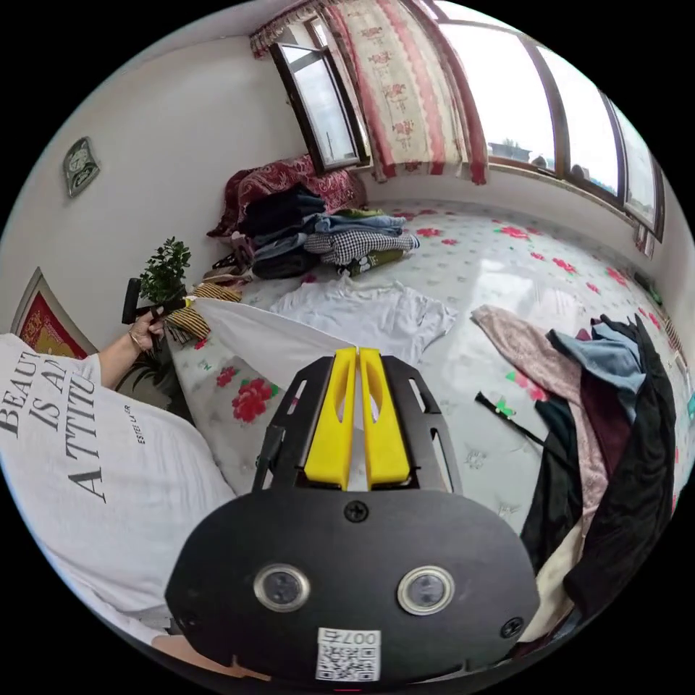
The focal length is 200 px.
sensor-to-spot at pixel (x=470, y=316) distance (m):
0.510
the spot at pixel (x=284, y=232) depth estimate (m):
0.807
the spot at pixel (x=494, y=502) z-depth (m):
0.241
